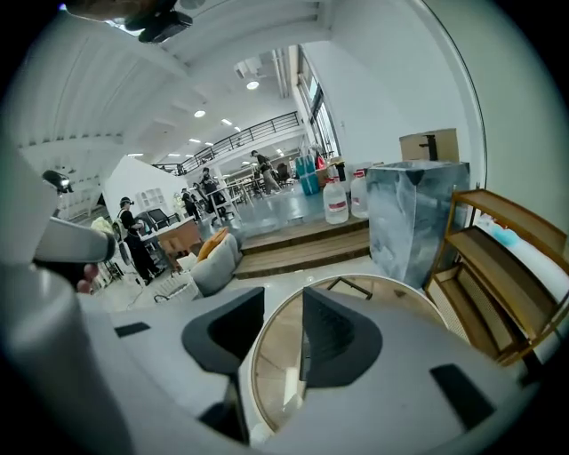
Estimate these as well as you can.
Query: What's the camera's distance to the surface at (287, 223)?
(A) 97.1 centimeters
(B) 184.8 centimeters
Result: B
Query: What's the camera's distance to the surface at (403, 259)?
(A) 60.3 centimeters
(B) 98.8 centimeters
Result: A
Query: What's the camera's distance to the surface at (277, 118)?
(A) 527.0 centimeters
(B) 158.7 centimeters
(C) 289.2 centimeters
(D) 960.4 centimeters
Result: A
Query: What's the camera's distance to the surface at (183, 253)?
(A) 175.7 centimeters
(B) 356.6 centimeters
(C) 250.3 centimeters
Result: A
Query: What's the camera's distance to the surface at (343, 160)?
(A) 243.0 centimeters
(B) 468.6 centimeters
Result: A
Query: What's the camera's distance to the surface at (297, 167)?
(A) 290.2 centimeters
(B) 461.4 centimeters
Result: A
